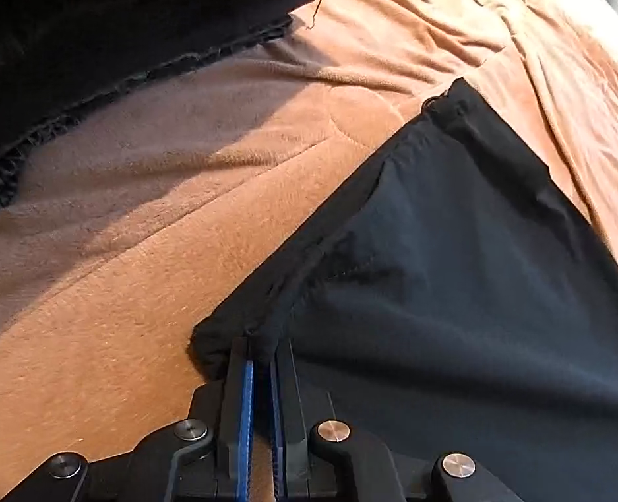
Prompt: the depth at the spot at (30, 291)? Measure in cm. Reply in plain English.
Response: 11.0 centimetres, roughly.

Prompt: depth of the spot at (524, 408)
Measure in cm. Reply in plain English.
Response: Approximately 17.4 centimetres.

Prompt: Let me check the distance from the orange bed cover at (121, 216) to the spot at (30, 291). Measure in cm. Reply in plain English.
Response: I'd say 4.4 centimetres.

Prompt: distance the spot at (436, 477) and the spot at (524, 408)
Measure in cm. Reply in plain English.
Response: Around 14.2 centimetres.

